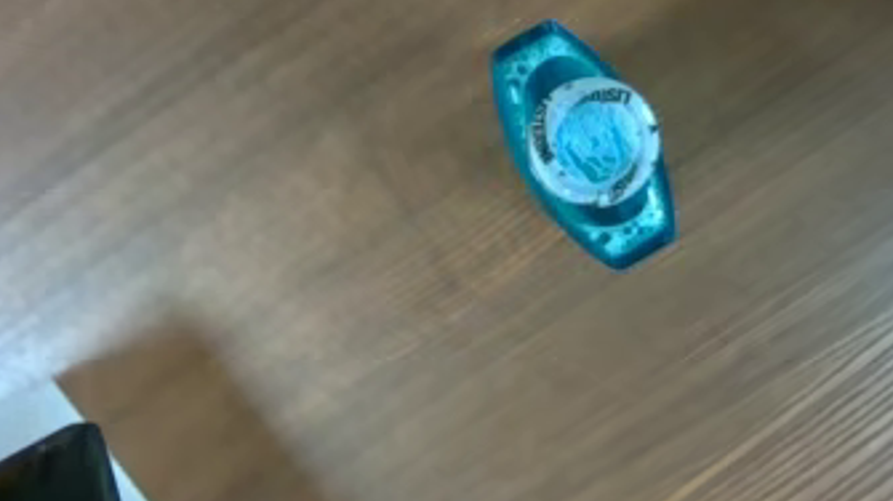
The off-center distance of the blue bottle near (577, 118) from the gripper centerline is 0.006 m to the right.
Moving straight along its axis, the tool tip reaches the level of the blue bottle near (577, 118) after 0.121 m.
